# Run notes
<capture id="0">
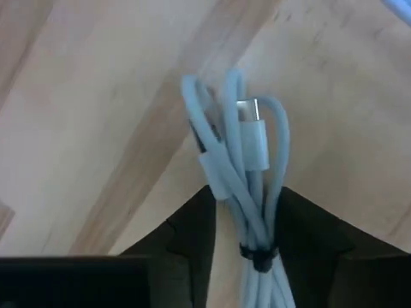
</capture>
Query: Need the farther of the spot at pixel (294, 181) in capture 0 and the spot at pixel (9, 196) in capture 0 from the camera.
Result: the spot at pixel (9, 196) in capture 0
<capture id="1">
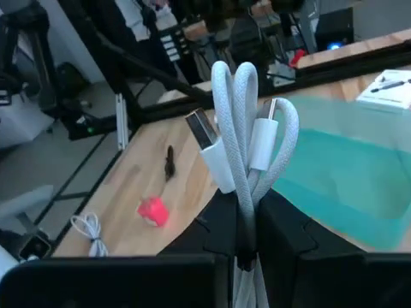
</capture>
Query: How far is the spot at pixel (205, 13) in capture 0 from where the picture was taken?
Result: 10.0 centimetres
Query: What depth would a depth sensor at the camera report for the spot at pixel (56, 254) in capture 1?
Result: 51.6 centimetres
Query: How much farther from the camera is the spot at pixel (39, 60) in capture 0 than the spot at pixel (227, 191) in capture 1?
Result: 2.5 centimetres
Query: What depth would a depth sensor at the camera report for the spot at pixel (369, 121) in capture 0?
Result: 9.6 centimetres
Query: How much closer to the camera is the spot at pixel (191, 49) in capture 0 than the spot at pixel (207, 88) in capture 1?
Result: 74.6 centimetres
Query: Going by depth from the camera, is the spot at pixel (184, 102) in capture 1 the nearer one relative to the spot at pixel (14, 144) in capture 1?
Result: yes
